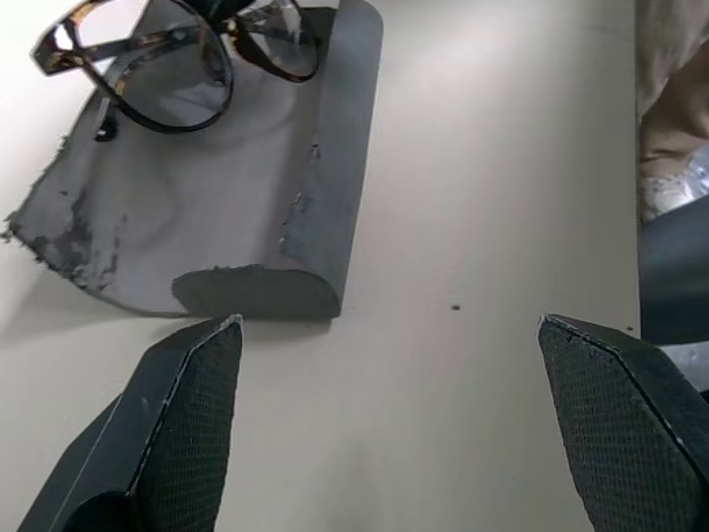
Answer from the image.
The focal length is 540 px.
Q1. Okay, the surface at x=436, y=289 versus the surface at x=696, y=312: which one's closer to the camera? Tell me briefly.
A1. It looks like the surface at x=436, y=289 is nearer.

Q2. What distance is the surface at x=95, y=519 from the camera at (mm)? Tell me briefly.
A2. Estimated at 55 millimeters.

Q3. Am I right that the surface at x=403, y=147 is closer to the camera than the surface at x=10, y=366, or not? Reply YES or NO.
A3. NO.

Q4. What's the z-distance of the surface at x=19, y=217 from the camera (mm)? Tell me briefly.
A4. Approximately 178 millimeters.

Q5. Say the depth of the surface at x=120, y=237. [mm] Tell me briefly.
A5. Around 207 millimeters.

